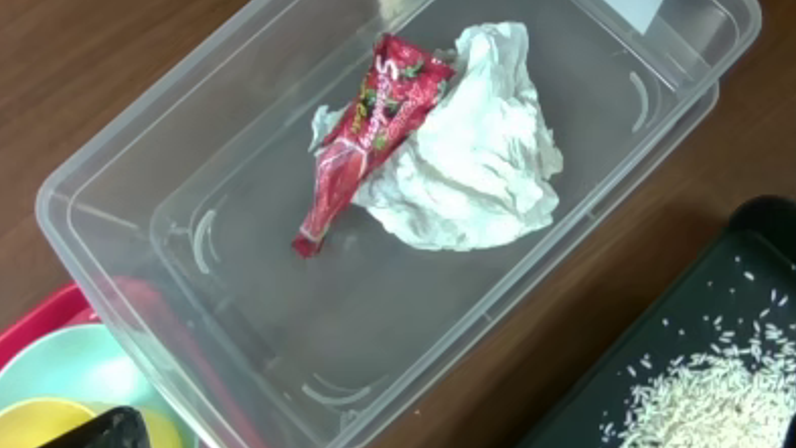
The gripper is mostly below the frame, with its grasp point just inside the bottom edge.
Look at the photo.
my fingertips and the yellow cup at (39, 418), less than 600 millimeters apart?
Yep
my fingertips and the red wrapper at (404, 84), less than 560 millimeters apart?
Yep
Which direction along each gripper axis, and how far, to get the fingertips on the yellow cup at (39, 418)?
214 millimeters to the left, 164 millimeters down, 179 millimeters forward
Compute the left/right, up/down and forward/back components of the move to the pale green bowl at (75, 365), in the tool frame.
213 millimeters to the left, 159 millimeters down, 214 millimeters forward
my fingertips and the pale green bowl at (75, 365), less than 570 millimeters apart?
Yep
